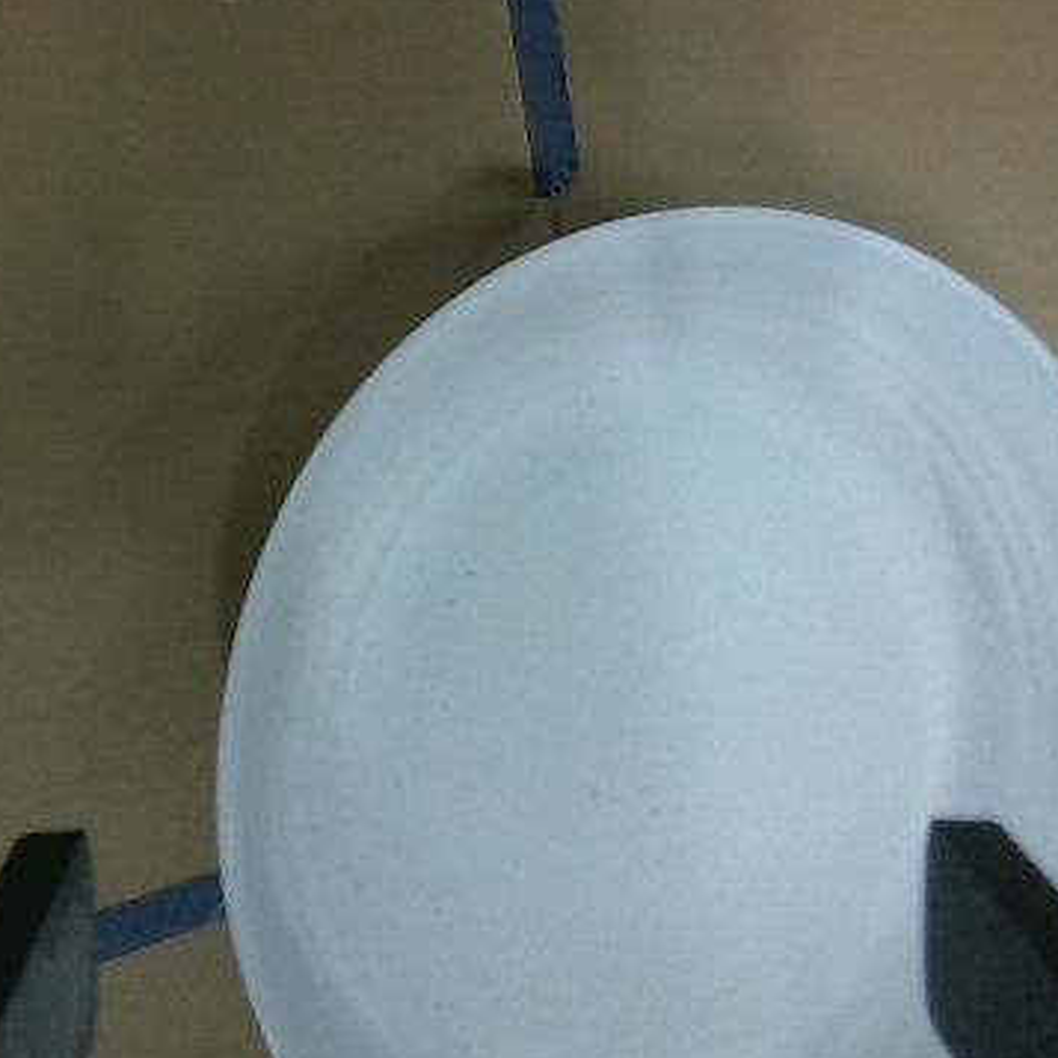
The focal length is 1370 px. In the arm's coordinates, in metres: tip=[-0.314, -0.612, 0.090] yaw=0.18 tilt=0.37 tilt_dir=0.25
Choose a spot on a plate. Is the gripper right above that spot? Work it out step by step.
Plate: pixel (721, 555)
Where the gripper would land: (286, 656)
Offset right in the image ≈ 0.095 m
Offset up in the image ≈ 0.007 m
Image right, in the arm's axes = (cos(yaw), sin(yaw)) = (cos(0.18), sin(0.18)) = (0.984, 0.179)
Image up, in the arm's axes = (-sin(yaw), cos(yaw)) = (-0.179, 0.984)
Move = offset right × image right + offset up × image up = 0.095 × (0.984, 0.179) + 0.007 × (-0.179, 0.984) = (0.092, 0.024) m
New position = tip + move = (-0.314, -0.612) + (0.092, 0.024) = (-0.222, -0.588) m
Distance to move = √(0.092² + 0.024²) = 0.095 m
Lined up (within 0.02 m)? 0.095 ≥ 0.02, so no
